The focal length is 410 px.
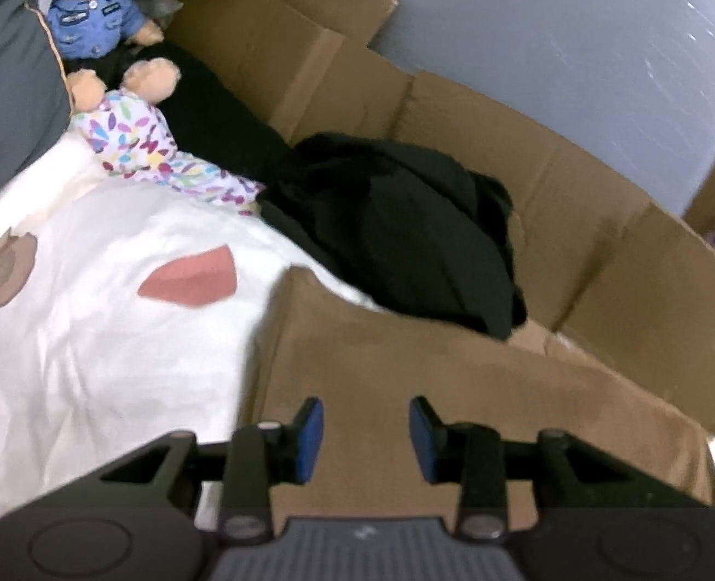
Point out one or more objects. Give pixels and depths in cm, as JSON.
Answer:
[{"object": "white patterned bed sheet", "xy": [67, 309], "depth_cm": 24.7}, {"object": "blue shirt", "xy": [94, 18], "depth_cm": 31.8}, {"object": "crumpled black garment", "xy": [401, 232], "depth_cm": 36.7}, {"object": "brown garment", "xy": [478, 390], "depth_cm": 35.2}, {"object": "flowery suit", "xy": [144, 144], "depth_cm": 40.1}]

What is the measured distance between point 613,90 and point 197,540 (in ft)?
1.625

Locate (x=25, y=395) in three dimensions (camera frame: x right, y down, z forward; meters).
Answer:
(-0.245, 0.073, 0.218)

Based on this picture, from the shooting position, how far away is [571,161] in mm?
380

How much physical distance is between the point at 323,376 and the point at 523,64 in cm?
38.4

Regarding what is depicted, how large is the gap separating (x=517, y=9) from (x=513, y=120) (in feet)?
0.434

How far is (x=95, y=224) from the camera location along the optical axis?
0.289 m

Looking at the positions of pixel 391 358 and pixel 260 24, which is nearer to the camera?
pixel 391 358

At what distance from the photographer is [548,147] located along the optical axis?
387 mm

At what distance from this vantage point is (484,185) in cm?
41.0

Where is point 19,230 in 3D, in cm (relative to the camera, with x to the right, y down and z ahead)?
(-28.8, -5.5, 25.7)

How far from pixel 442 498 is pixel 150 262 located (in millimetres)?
291

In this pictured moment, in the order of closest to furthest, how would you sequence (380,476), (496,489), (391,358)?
1. (496,489)
2. (380,476)
3. (391,358)

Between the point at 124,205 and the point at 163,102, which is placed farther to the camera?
the point at 163,102

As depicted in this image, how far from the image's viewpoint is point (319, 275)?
38.4cm

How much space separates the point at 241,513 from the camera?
61 millimetres

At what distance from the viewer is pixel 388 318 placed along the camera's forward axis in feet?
1.209

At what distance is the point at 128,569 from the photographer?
1.64 inches
